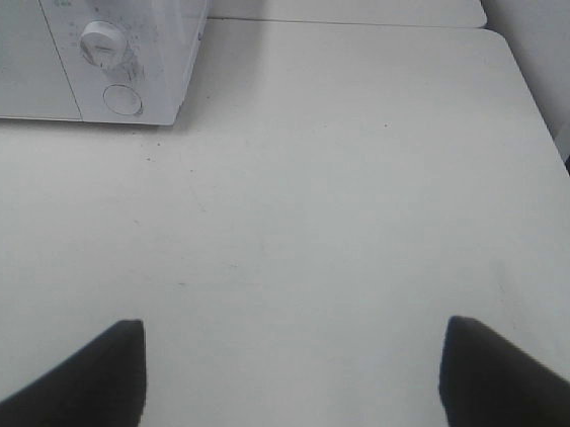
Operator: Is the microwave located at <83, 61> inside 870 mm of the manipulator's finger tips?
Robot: yep
